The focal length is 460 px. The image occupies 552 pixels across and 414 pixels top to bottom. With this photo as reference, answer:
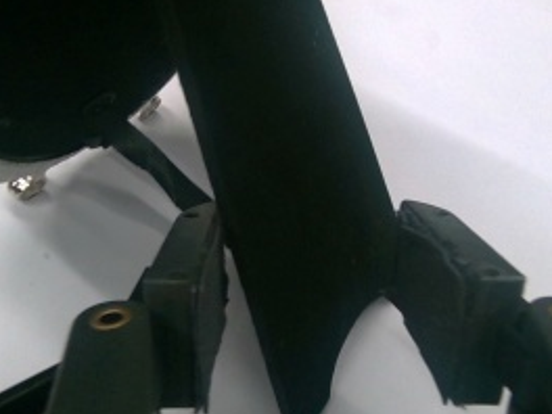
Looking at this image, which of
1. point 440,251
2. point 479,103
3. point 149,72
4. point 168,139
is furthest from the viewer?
point 479,103

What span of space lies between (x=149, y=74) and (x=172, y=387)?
9.8 centimetres

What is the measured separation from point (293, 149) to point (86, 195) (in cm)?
9.5

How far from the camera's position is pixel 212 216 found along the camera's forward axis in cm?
9.1

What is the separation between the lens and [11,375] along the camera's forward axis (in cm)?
12.3

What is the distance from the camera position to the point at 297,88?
0.324 ft

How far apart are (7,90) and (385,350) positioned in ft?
0.41

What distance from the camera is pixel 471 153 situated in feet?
0.64

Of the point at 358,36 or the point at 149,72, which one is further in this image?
the point at 358,36

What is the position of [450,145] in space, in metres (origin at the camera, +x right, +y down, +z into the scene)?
(0.076, -0.027, 0.197)

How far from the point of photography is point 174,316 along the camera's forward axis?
0.221ft

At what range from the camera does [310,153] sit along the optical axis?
0.10 meters

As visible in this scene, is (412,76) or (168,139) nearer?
(168,139)

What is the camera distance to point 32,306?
0.14 meters

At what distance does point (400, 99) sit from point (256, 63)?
5.25 inches

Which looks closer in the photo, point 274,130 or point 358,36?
point 274,130

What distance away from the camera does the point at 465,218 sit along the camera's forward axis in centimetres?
17.5

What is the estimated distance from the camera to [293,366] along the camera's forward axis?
0.327ft

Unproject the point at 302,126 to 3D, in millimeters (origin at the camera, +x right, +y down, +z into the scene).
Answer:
(6, -18, 99)

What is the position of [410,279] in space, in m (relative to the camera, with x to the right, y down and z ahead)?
(0.026, 0.014, 0.087)

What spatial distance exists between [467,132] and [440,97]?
0.02 meters

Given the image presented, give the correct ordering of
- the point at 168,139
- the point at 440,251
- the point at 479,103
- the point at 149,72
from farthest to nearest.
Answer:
the point at 479,103
the point at 168,139
the point at 149,72
the point at 440,251

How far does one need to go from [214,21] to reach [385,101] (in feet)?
0.45
